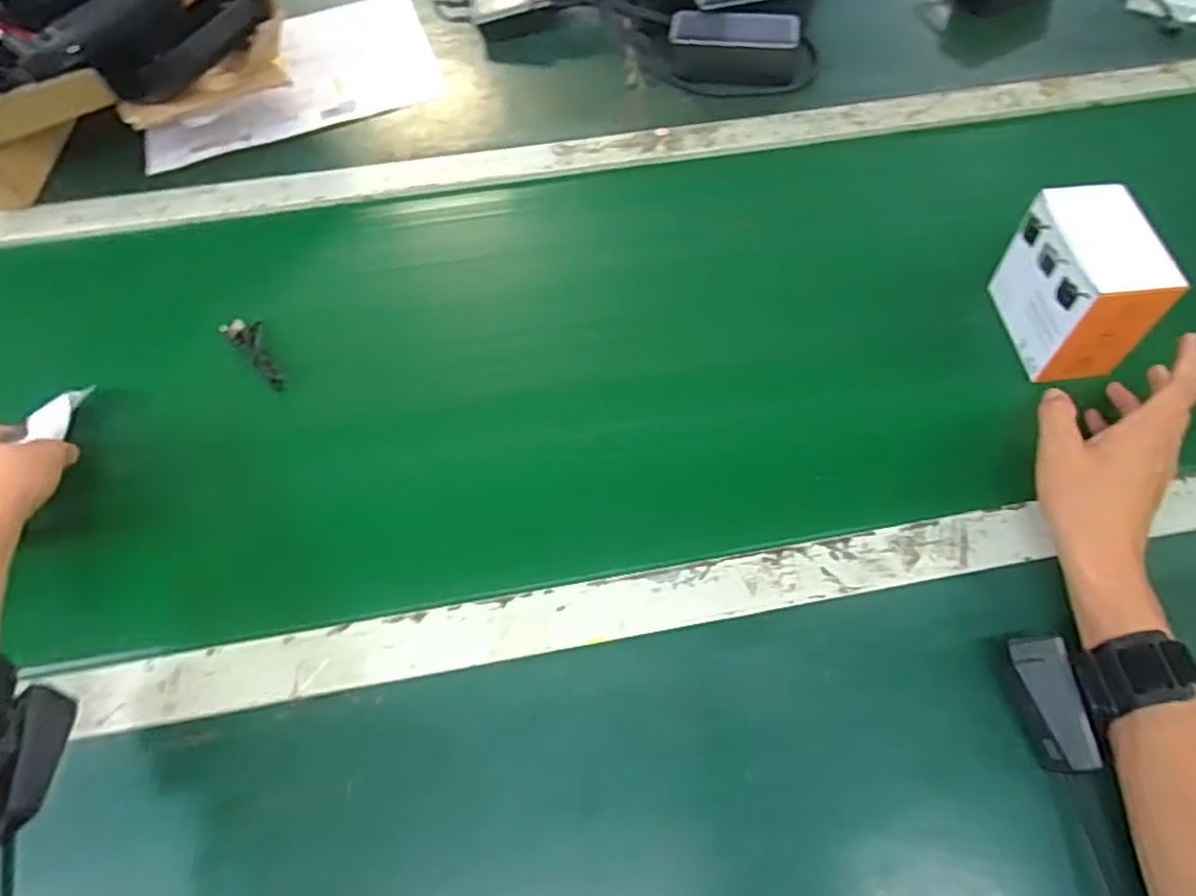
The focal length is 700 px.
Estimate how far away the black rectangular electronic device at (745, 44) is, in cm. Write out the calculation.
Edge pixels: (670, 49), (805, 53)
Real size ≈ 14.5 cm
Apparent size = √((805 − 670)² + (53 − 49)²) = 135 px
Depth = focal length × real size ÷ apparent size = 700 × 14.5 ÷ 135 = 75.2 cm
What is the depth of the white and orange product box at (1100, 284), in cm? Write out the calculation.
Edge pixels: (1034, 198), (1134, 350)
Real size ≈ 14.2 cm
Apparent size = √((1134 − 1034)² + (350 − 198)²) = 182 px
Depth = focal length × real size ÷ apparent size = 700 × 14.2 ÷ 182 = 54.6 cm
